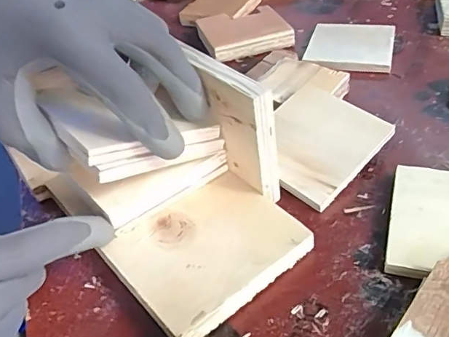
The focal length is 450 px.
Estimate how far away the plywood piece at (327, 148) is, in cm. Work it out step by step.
Opposite edges: (358, 107), (283, 188)
Physical span ≈ 8.6 cm
Apparent span = √((358 - 283)² + (188 - 107)²) = 110 px
Depth = focal length · physical span / apparent span = 450 · 8.6 / 110 = 35.2 cm
